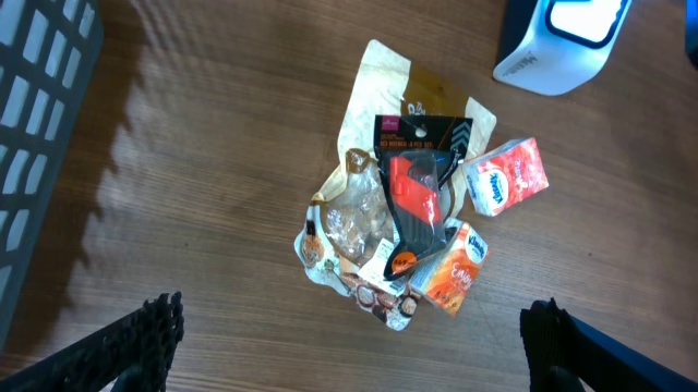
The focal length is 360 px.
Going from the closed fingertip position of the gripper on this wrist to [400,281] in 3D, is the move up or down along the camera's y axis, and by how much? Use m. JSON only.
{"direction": "down", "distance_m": 0.040}

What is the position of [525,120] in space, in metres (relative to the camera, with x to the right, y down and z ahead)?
(0.185, -0.081, 0.371)

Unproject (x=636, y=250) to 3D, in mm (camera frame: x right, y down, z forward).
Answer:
(329, 62, 402)

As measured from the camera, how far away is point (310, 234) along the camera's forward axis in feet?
0.91

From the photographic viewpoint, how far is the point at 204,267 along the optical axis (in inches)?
11.53

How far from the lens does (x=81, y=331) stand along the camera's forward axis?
0.888ft

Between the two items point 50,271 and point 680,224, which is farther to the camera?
point 680,224

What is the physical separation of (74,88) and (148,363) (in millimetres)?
259

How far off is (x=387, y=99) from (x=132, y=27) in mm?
217

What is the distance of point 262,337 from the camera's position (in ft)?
0.99

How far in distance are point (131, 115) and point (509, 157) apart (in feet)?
1.08

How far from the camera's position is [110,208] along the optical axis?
0.912 ft

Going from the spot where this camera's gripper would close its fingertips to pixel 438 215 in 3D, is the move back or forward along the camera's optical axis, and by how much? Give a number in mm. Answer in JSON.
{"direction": "forward", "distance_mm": 180}

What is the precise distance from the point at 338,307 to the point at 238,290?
0.292 feet

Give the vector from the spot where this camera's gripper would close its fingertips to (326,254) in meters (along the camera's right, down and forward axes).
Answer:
(-0.018, 0.013, 0.195)

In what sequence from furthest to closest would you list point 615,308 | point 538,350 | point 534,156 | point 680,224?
point 680,224
point 615,308
point 534,156
point 538,350

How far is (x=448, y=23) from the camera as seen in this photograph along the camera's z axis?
35.4cm

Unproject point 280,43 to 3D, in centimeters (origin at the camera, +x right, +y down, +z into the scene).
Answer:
(-6.1, -13.7, 31.4)

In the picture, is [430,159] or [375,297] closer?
[430,159]

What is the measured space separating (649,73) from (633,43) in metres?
0.04

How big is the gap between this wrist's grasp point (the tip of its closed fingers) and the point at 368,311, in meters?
0.24

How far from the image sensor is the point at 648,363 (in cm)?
6.2

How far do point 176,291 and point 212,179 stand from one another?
96mm

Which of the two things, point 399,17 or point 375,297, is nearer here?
point 375,297

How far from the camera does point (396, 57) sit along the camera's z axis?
1.026ft

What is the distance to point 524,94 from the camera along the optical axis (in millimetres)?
372

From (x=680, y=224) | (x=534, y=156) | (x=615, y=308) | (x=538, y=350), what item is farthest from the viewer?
(x=680, y=224)
